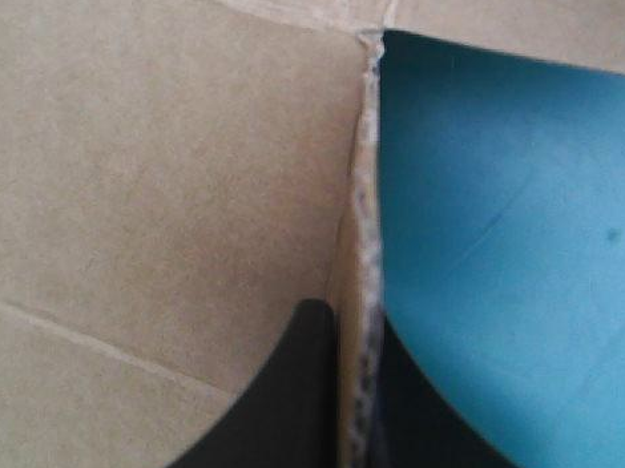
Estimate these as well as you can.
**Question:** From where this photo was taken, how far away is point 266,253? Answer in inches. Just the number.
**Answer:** 9.1

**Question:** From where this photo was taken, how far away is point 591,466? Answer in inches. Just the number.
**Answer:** 9.0

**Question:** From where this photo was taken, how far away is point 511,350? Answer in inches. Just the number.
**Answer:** 8.9

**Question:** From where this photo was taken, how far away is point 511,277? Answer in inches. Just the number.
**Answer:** 8.8

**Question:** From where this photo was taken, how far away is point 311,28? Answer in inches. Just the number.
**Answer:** 8.5

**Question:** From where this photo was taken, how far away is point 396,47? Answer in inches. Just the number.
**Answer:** 8.5

